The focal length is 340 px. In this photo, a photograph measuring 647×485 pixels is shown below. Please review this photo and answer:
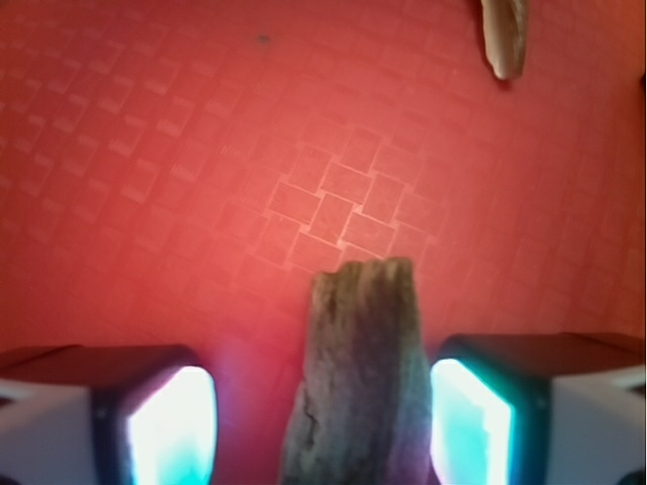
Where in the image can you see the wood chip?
(356, 374)

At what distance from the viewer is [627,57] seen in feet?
0.286
